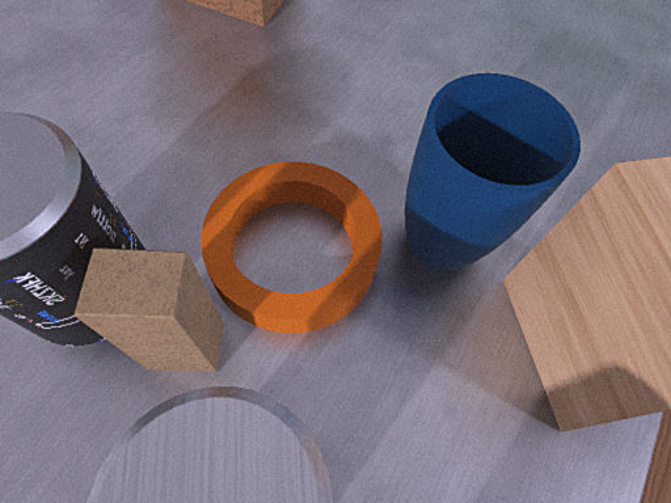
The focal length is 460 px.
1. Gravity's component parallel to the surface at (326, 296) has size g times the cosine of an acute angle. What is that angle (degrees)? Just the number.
90
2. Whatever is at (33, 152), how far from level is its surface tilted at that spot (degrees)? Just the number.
0
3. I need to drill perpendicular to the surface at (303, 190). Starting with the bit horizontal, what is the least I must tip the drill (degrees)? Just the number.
0
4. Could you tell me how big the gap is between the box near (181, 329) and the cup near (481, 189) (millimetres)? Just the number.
114
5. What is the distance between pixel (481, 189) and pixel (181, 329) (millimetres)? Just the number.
138
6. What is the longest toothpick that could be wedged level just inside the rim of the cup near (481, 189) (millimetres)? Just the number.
64
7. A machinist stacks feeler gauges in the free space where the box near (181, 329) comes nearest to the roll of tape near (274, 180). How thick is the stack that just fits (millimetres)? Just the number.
9
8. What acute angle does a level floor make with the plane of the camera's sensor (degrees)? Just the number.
27
